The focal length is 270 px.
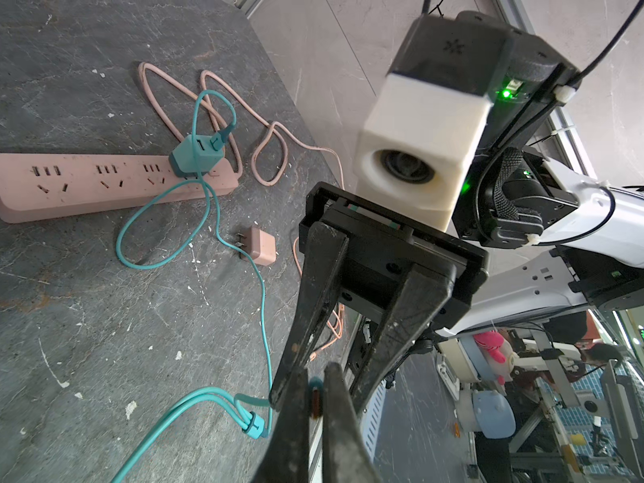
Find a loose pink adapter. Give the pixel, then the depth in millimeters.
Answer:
(261, 246), 372 millimeters

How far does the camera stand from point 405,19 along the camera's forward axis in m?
0.608

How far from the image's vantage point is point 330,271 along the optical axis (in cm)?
13.4

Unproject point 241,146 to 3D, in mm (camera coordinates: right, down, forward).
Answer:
(-139, -154, 457)

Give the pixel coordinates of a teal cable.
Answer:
(263, 315)

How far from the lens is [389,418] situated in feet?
1.702

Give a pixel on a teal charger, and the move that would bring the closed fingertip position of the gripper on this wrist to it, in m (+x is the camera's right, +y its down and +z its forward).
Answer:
(199, 159), offset (-0.130, -0.130, 0.189)

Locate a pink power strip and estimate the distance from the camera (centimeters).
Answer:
[98,184], 23.3 centimeters

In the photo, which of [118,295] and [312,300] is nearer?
[312,300]

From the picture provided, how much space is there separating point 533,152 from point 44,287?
387 mm

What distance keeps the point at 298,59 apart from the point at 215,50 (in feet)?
0.911

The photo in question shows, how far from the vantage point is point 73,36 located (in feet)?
0.943

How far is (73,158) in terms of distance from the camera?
0.737ft

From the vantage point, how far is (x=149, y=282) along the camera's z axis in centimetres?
26.7

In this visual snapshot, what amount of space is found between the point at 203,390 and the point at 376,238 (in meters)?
0.235

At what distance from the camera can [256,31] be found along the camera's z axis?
708 mm

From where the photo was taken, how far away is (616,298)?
0.310 metres

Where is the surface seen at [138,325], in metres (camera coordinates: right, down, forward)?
(-0.168, 0.072, 0.246)

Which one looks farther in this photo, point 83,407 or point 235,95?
point 235,95

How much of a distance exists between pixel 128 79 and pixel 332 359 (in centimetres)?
47.0
